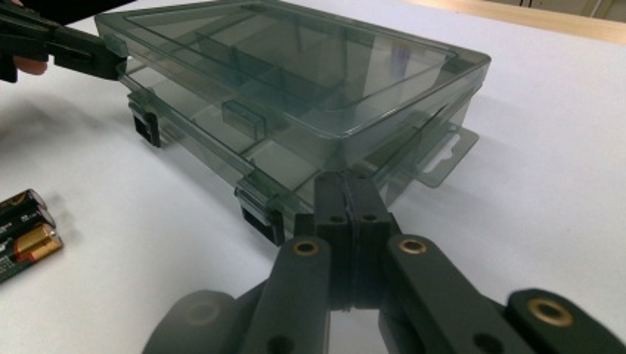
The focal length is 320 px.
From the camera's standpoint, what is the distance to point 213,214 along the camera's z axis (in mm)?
173

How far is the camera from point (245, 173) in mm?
137

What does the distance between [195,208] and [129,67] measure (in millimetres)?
114

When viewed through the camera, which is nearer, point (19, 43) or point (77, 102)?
point (19, 43)

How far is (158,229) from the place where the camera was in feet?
0.56

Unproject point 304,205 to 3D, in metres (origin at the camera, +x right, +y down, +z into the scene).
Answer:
(-0.003, 0.010, 0.115)

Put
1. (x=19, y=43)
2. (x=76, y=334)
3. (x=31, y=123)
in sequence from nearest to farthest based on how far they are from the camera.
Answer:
(x=76, y=334), (x=19, y=43), (x=31, y=123)

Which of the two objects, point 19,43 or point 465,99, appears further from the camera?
point 19,43

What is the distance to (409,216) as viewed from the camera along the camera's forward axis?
6.36 inches

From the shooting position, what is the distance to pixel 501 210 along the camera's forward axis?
0.16m

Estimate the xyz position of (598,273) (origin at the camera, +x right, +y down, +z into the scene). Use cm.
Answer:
(12.0, 4.1, 13.4)

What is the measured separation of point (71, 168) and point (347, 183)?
8.02 inches

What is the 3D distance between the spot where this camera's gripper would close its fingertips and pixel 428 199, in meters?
0.08

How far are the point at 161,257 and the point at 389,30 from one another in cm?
18.5

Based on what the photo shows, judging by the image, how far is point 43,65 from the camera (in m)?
0.21

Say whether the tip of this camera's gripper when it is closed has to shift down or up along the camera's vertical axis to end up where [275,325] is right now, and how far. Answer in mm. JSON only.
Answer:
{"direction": "down", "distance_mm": 17}

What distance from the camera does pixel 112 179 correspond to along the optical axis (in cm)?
19.9

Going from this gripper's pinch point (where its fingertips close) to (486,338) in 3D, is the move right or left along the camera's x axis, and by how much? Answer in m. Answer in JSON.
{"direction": "right", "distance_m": 0.017}

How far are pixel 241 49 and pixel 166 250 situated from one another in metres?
0.14

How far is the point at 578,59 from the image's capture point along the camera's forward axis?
24.4cm

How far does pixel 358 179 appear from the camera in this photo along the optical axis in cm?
9.7

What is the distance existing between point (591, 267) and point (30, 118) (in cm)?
37.7

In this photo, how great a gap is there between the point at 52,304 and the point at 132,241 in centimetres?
4.1

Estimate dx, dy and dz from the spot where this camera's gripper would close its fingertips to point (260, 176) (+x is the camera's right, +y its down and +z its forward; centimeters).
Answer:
(-2.9, -0.7, 1.5)

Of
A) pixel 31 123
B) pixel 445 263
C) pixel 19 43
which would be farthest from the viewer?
pixel 31 123

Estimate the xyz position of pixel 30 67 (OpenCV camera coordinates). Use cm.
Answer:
(-18.9, -7.3, 21.3)

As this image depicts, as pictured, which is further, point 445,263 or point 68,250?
point 68,250
